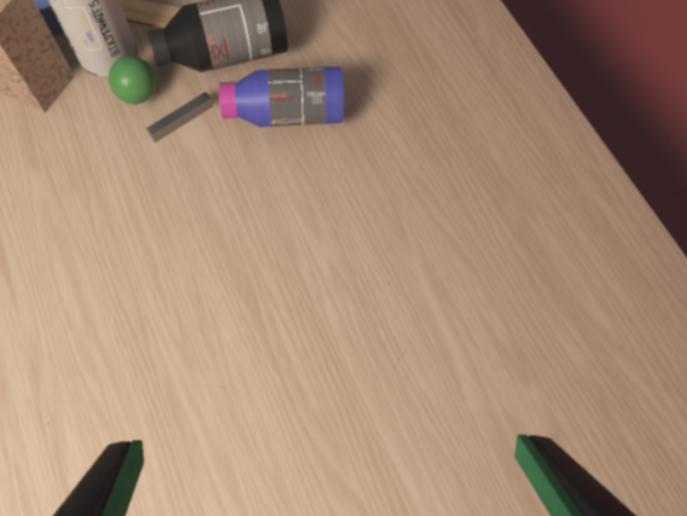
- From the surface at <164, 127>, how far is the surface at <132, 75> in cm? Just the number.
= 5
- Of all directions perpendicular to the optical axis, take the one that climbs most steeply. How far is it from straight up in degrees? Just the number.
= 67
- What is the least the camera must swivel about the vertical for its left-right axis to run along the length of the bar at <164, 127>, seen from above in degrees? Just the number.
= 39
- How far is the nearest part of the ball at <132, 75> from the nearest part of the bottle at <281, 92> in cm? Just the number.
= 6
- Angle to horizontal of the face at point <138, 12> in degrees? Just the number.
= 0
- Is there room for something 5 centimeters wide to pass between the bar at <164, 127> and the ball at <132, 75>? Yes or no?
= no
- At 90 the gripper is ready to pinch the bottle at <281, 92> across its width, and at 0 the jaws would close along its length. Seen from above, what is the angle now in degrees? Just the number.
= 2
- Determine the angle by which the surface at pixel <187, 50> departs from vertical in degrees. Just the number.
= 23
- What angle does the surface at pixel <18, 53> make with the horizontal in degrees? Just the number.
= 90
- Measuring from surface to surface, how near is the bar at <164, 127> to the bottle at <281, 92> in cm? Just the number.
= 1
